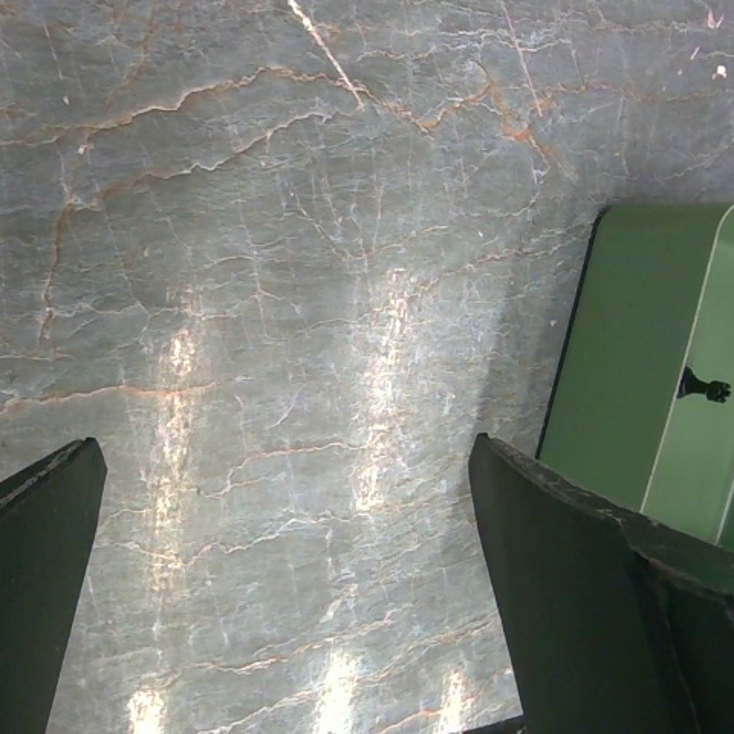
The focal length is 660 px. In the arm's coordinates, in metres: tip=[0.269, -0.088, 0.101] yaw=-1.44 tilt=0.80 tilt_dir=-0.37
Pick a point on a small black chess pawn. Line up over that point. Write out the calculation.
Small black chess pawn: at (717, 390)
Where the gripper would land: (170, 374)
Offset right in the picture ≈ 0.281 m
Offset up in the picture ≈ -0.030 m
Picture right, in the arm's axes = (cos(yaw), sin(yaw)) = (cos(-1.44), sin(-1.44)) = (0.130, -0.991)
Picture up, in the arm's axes = (-sin(yaw), cos(yaw)) = (0.991, 0.130)
Move = offset right * picture right + offset up * picture up = 0.281 * (0.130, -0.991) + (-0.030) * (0.991, 0.130) = (0.007, -0.282) m
Goal = tip + move = (0.269, -0.088) + (0.007, -0.282) = (0.276, -0.370) m
Distance to move = sqrt(0.007^2 + (-0.282)^2) = 0.282 m
Already lined up (within 0.02 m)? 0.282 >= 0.02, so no
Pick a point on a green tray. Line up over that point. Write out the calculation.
Green tray: at (722, 291)
Where the gripper would land: (170, 374)
Offset right in the picture ≈ 0.311 m
Offset up in the picture ≈ 0.019 m
Picture right, in the arm's axes = (cos(yaw), sin(yaw)) = (cos(-1.44), sin(-1.44)) = (0.130, -0.991)
Picture up, in the arm's axes = (-sin(yaw), cos(yaw)) = (0.991, 0.130)
Move = offset right * picture right + offset up * picture up = 0.311 * (0.130, -0.991) + 0.019 * (0.991, 0.130) = (0.059, -0.306) m
Goal = tip + move = (0.269, -0.088) + (0.059, -0.306) = (0.328, -0.394) m
Distance to move = sqrt(0.059^2 + (-0.306)^2) = 0.312 m
Already lined up (within 0.02 m)? 0.312 >= 0.02, so no
